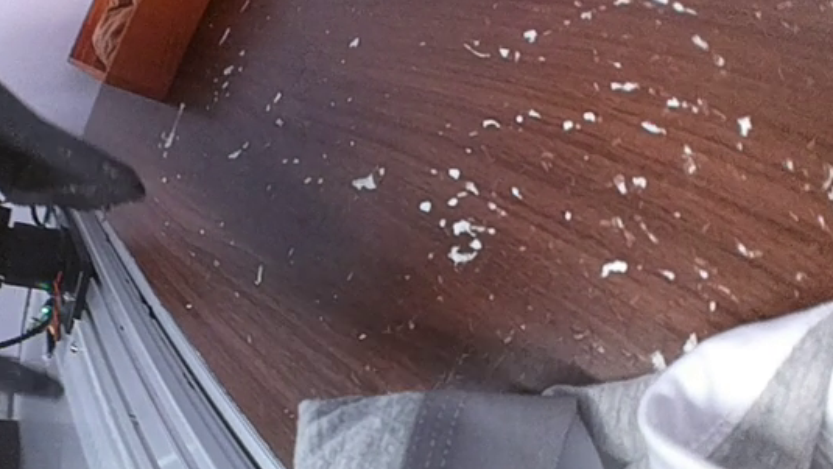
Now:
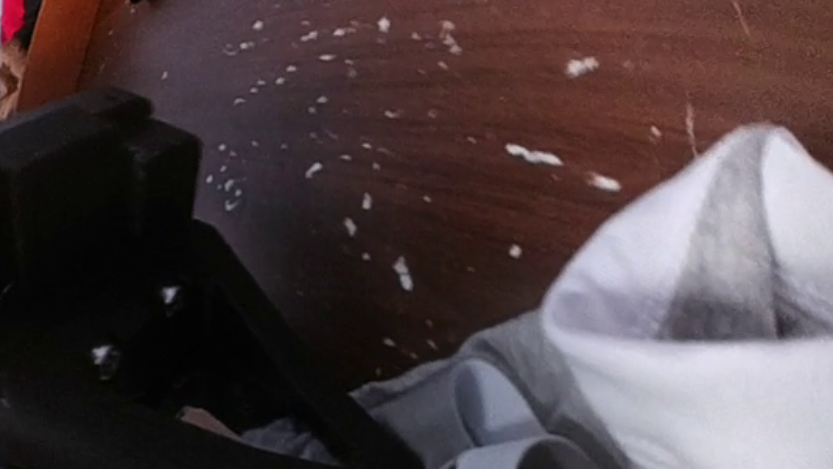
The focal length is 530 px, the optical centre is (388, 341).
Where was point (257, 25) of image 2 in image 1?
[530, 36]
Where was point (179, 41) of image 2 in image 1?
[384, 8]
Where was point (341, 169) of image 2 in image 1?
[660, 288]
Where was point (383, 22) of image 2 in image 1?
[745, 124]
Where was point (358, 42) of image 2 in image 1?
[706, 133]
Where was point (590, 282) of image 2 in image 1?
moved
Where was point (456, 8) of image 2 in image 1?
out of view
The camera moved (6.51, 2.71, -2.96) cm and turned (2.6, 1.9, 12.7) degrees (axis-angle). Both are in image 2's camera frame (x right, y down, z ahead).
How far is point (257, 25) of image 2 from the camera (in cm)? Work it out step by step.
In image 1: (530, 36)
Lens distortion: too large to triangulate
Depth ≈ 16.7 cm
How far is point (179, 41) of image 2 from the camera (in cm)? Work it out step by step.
In image 1: (384, 8)
Lens distortion: too large to triangulate
Depth ≈ 21.2 cm
